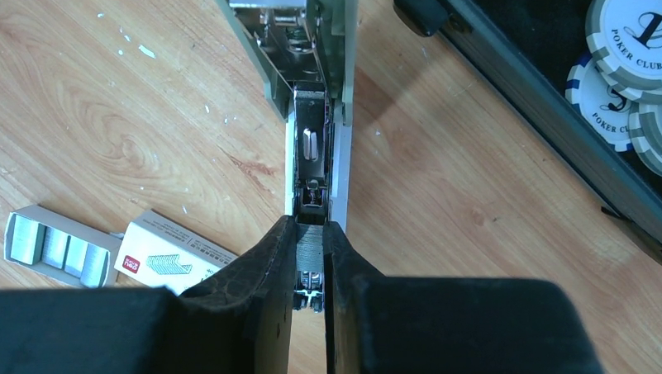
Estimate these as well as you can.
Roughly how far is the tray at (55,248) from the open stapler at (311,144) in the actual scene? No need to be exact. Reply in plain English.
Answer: Taking depth into account, the tray at (55,248) and the open stapler at (311,144) are 0.16 meters apart.
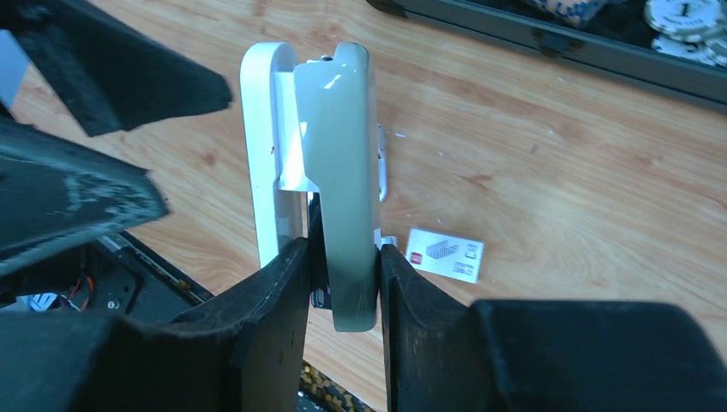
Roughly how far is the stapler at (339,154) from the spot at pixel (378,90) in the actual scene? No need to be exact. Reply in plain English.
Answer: Taking depth into account, the stapler at (339,154) and the spot at pixel (378,90) are 0.23 meters apart.
